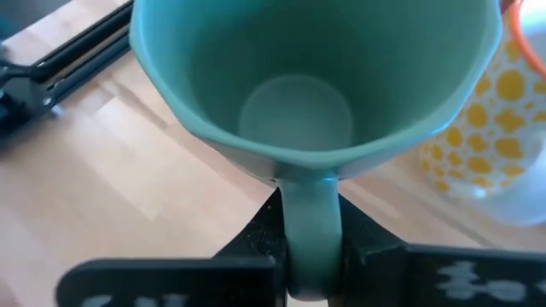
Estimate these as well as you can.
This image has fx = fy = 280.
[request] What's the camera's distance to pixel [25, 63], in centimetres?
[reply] Somewhere near 44 cm.
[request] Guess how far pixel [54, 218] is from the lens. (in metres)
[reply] I'd estimate 0.33 m.
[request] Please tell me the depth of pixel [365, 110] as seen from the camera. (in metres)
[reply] Depth: 0.13 m.
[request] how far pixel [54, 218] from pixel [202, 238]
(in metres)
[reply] Around 0.19 m.
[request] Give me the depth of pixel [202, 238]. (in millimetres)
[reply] It's about 320 mm away.
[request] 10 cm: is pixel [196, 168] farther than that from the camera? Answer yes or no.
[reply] Yes
